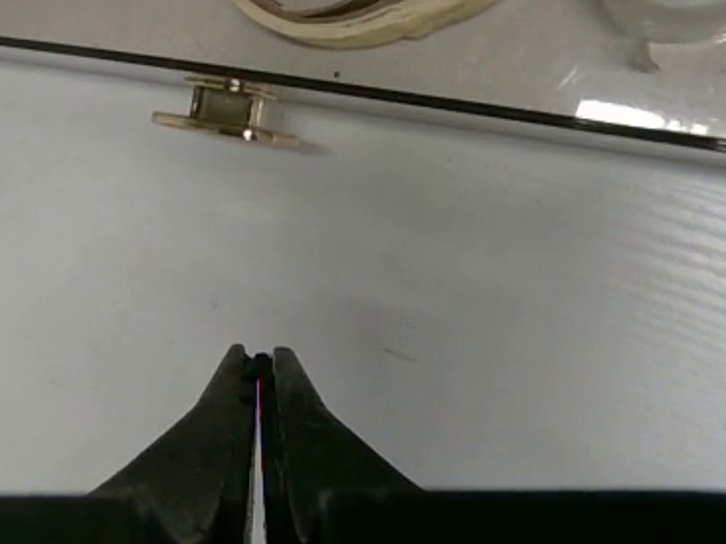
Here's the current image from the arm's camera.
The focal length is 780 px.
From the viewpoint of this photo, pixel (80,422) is 10.5 inches away.
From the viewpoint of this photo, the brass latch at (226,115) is 7.9 inches away.
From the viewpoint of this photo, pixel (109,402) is 10.4 inches away.
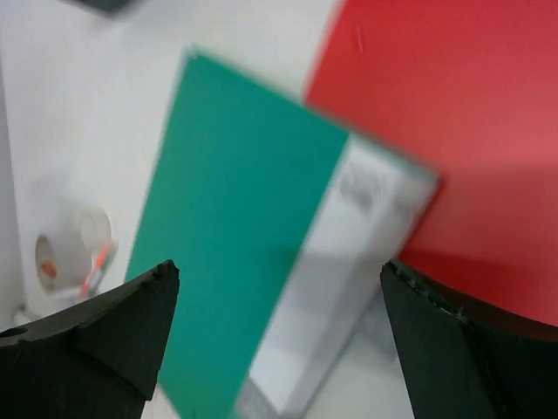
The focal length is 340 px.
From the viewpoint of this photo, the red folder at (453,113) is 7.1 inches away.
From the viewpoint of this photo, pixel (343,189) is 7.7 inches away.
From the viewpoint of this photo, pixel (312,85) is 9.2 inches away.
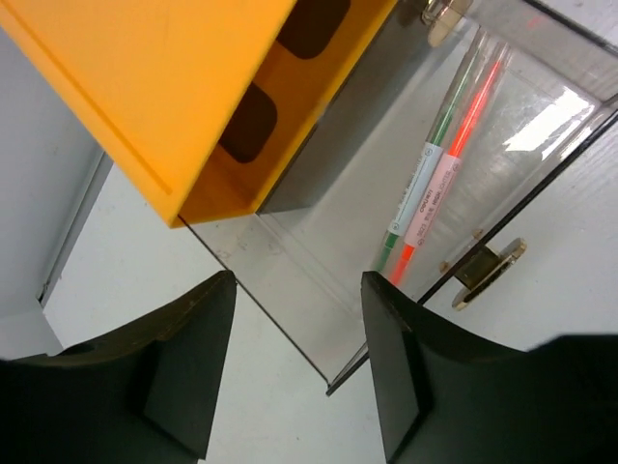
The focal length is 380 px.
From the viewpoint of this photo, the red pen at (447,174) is 7.1 inches away.
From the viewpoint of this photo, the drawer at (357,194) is 11.9 inches away.
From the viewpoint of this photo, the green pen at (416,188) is 7.4 inches away.
